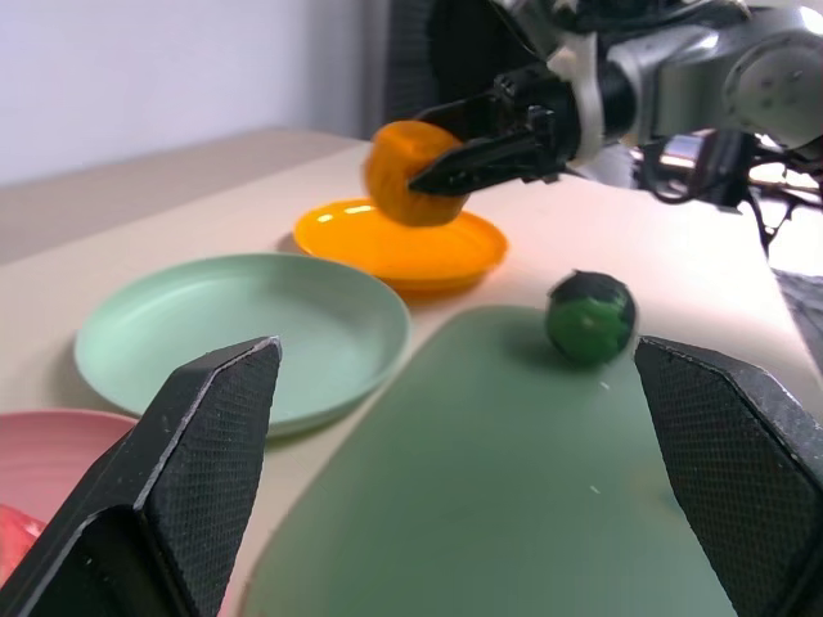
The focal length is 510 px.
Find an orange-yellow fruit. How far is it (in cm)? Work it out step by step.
Location: (406, 147)
Opposite edges: (416, 121), (416, 225)
Span in pixels = 225 - 121 = 104 px
Real span ≈ 6.6 cm
Distance from the camera = focal length * real span / span in pixels = 510 * 6.6 / 104 = 32.4 cm
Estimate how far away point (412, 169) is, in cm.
30.9
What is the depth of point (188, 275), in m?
0.37
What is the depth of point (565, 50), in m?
0.29
